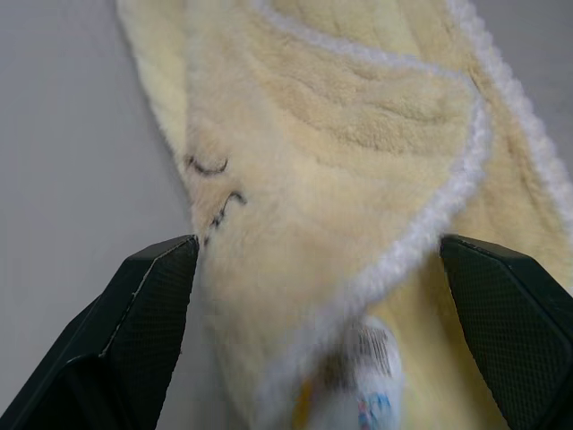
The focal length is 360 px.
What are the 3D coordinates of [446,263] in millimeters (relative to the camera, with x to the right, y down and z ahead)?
(42, 13, 93)

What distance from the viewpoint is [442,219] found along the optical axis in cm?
9.5

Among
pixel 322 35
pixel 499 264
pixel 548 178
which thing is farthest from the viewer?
pixel 322 35

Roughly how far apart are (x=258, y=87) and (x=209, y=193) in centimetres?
4.5

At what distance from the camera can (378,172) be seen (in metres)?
0.102

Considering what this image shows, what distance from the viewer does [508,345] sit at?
0.071 metres

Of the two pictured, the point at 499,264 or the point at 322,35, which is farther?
the point at 322,35

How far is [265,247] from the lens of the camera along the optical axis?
0.325 feet

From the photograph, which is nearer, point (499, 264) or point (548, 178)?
point (499, 264)

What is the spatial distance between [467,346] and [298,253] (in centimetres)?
4.8

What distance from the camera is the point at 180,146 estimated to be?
0.430ft

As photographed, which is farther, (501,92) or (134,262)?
(501,92)

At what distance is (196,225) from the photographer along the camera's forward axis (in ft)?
0.368

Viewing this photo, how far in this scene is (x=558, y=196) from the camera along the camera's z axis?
0.098 m

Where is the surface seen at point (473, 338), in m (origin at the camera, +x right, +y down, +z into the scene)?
(0.045, 0.029, 0.084)

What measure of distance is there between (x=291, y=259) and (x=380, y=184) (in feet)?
0.108

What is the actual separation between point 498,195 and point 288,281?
6.6 centimetres

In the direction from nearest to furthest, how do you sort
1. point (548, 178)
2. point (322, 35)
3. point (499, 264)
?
1. point (499, 264)
2. point (548, 178)
3. point (322, 35)

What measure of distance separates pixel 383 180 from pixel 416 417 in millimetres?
64

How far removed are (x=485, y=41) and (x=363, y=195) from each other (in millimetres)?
72

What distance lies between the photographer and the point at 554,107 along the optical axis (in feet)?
0.344

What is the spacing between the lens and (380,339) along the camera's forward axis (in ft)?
0.306

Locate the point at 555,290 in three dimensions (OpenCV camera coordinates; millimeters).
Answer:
(51, 14, 66)
